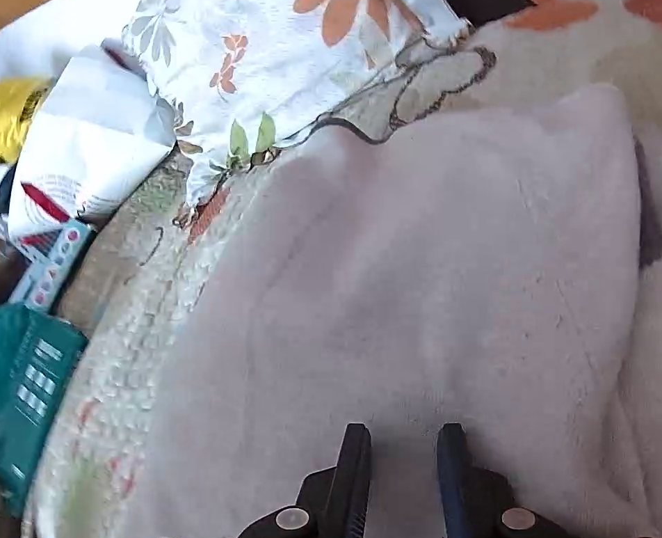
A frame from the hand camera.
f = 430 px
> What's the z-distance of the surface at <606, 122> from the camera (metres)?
0.134m
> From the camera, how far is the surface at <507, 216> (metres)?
0.136m
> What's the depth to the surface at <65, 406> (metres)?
0.560m
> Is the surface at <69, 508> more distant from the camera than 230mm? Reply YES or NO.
YES
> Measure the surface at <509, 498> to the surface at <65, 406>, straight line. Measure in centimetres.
69.1cm
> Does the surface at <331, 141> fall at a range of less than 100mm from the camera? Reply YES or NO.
NO
